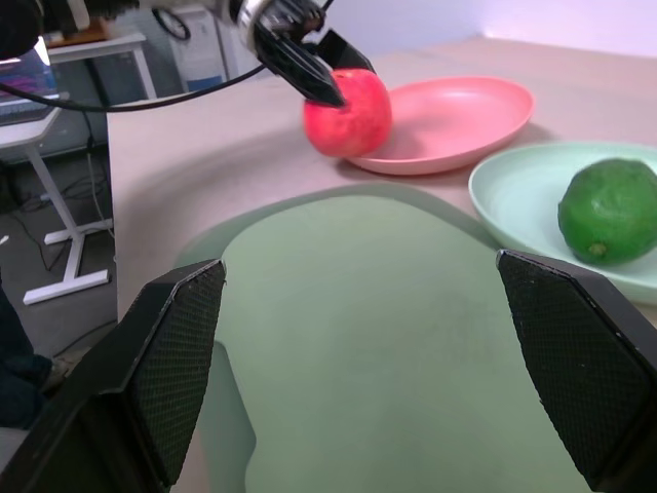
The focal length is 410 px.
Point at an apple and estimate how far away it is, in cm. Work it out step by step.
Location: (350, 130)
Endpoints: (348, 69), (348, 157)
Span in the image = 157 - 69 = 88 px
Physical span ~ 6.9 cm
Distance from the camera = focal length * physical span / span in the image = 410 * 6.9 / 88 = 32.1 cm
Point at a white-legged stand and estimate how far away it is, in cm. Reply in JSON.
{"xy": [74, 282], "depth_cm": 148.1}
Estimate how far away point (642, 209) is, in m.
0.209
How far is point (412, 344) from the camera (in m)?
0.204
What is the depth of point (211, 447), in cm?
17.1
